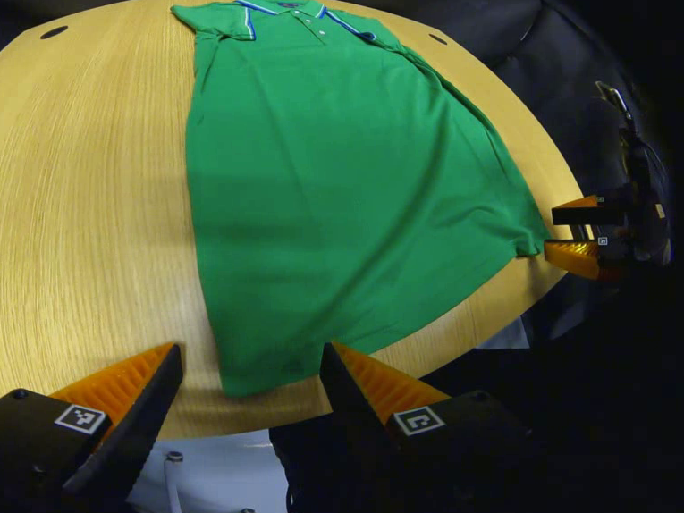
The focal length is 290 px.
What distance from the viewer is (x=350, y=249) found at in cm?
18.4

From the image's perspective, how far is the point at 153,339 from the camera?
5.08 inches

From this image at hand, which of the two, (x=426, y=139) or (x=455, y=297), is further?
(x=426, y=139)

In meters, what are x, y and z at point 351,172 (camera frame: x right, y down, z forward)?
(0.010, -0.070, 0.204)

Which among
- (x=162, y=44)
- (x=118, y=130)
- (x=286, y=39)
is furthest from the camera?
(x=286, y=39)

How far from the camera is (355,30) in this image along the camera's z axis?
12.16 inches

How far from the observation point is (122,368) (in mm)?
92

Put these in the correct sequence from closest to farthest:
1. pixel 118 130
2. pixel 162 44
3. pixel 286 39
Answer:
pixel 118 130
pixel 162 44
pixel 286 39

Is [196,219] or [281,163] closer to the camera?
[196,219]

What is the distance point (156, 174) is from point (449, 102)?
1.134 ft

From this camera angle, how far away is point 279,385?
14.9 cm

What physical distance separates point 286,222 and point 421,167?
136 mm

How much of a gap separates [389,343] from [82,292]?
19.8cm

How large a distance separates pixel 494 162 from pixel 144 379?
377 mm

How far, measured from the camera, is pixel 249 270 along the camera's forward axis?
15.8 cm

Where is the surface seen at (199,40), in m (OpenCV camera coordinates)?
(-0.128, -0.264, 0.193)

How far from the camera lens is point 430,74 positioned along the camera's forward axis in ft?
1.010

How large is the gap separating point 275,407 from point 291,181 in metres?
0.165

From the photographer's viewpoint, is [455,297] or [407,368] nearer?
[407,368]

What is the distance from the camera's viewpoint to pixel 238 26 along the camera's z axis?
8.26 inches

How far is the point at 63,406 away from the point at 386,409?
0.373 ft

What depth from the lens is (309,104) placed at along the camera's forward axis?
0.699 feet

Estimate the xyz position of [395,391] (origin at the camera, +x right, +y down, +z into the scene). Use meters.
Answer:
(0.026, 0.063, 0.107)
